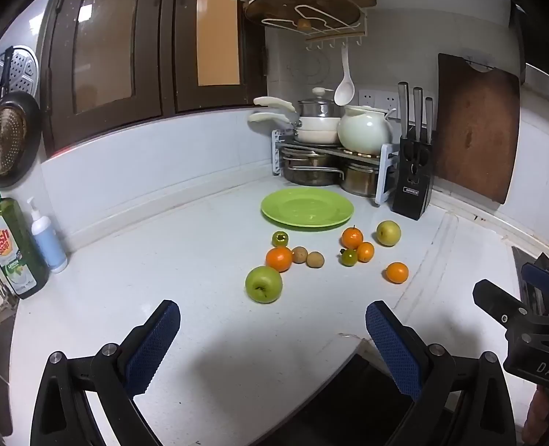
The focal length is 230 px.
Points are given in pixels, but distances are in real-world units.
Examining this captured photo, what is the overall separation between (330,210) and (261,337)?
364 millimetres

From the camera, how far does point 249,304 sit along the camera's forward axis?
29.0cm

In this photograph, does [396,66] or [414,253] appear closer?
[414,253]

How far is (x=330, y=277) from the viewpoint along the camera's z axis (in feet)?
1.096

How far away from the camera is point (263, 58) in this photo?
675 mm

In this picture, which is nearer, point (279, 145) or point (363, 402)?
point (363, 402)

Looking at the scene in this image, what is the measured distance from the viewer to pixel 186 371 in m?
0.196

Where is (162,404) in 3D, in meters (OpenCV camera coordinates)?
(-0.118, 0.187, 0.154)

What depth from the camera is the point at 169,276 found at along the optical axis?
342mm

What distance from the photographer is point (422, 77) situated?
0.460 meters

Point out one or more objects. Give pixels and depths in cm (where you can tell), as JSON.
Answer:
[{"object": "empty green plate", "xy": [307, 208], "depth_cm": 54.5}, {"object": "wooden cutting board", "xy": [477, 129]}, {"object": "pot rack", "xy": [383, 169], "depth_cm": 49.4}, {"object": "pump bottle", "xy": [48, 238]}, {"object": "green apple", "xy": [263, 284], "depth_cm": 27.4}, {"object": "yellow-green apple", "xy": [388, 233], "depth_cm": 37.9}]

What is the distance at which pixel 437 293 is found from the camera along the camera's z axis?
27.6 centimetres

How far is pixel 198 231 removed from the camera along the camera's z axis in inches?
18.58

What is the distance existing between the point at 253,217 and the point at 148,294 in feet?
0.967

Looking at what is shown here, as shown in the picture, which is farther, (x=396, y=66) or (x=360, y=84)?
(x=360, y=84)

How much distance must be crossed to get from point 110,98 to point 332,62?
0.694 metres

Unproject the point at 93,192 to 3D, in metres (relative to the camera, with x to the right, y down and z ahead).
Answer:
(-0.454, -0.085, 0.429)

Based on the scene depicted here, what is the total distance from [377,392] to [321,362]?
0.257ft
